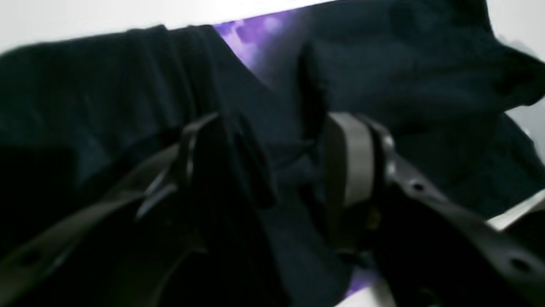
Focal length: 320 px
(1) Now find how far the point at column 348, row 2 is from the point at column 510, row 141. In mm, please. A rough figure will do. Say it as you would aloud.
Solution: two hundred three millimetres
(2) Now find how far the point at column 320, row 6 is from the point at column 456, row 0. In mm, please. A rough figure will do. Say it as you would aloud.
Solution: one hundred forty-six millimetres
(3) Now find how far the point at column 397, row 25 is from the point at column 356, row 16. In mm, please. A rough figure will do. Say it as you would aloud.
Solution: forty-one millimetres
